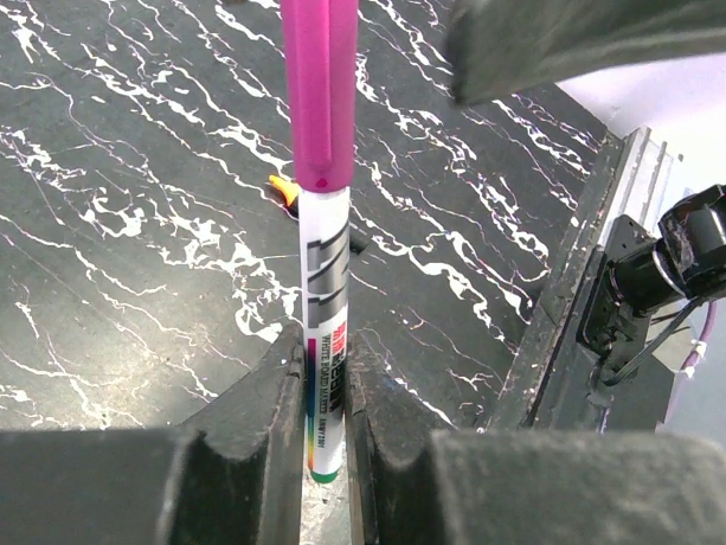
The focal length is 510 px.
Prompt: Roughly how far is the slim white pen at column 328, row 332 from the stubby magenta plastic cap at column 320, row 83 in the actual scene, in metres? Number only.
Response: 0.055

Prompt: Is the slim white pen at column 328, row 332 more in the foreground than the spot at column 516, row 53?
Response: no

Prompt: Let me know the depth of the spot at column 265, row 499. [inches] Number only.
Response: 2.3

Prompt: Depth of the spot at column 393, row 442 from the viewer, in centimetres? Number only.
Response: 7.1

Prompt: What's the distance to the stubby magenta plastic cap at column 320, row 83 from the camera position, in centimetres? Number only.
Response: 7.8

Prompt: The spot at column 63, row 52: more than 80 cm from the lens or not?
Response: no

